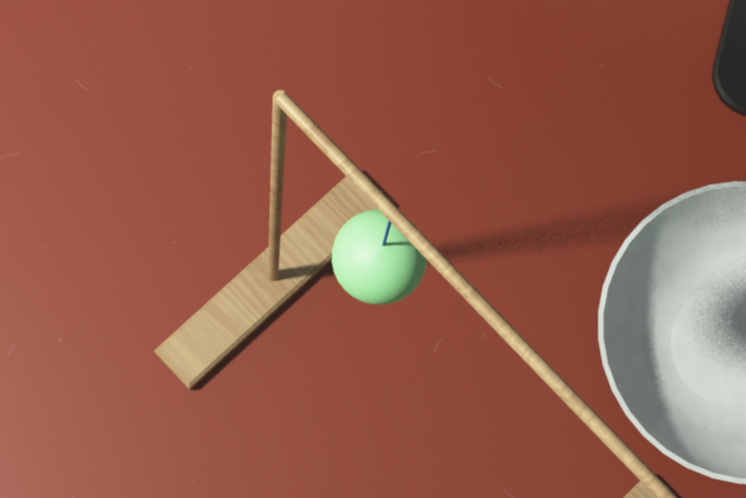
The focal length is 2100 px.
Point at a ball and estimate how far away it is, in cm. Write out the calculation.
Location: (374, 261)
Edges: (341, 229), (407, 295)
Span in pixels = sqrt((407 - 341)^2 + (295 - 229)^2) = 93 px
Real span: about 4.1 cm
Distance from the camera = focal length * real span / span in pixels = 2100 * 4.1 / 93 = 92.6 cm
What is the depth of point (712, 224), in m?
1.24
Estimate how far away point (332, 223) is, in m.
1.24
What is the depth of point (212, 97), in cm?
126.1
